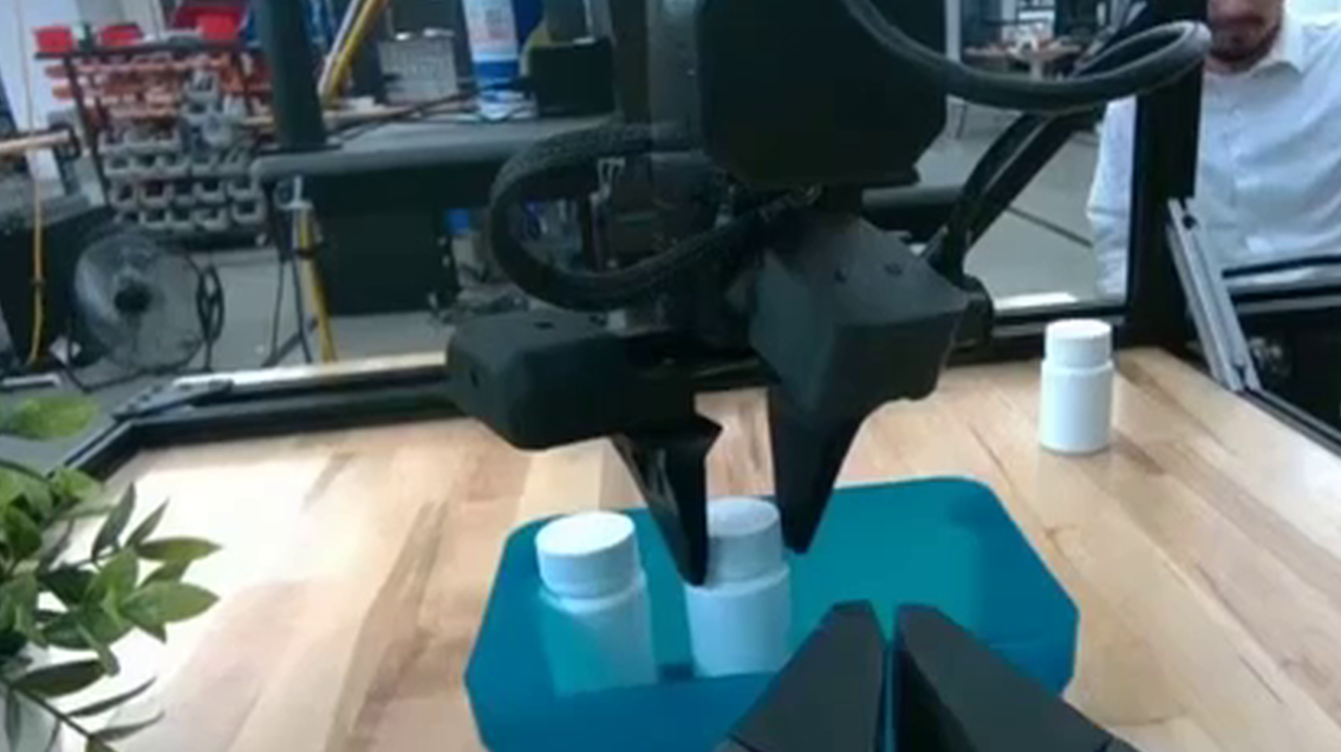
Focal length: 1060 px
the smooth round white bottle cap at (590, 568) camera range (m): 0.377
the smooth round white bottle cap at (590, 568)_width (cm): 3.6
